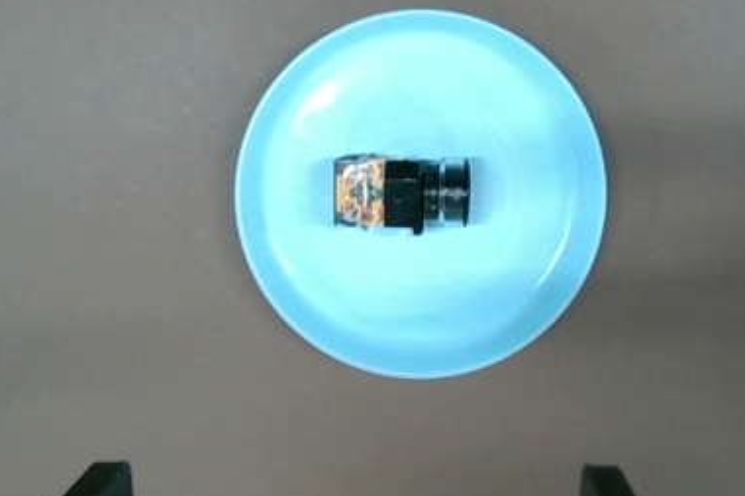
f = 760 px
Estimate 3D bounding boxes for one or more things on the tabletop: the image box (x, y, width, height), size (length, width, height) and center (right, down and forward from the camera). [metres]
- blue plate: [235, 10, 373, 368], [0.183, 0.181, 0.016], [0.025, -0.025, 0.391] m

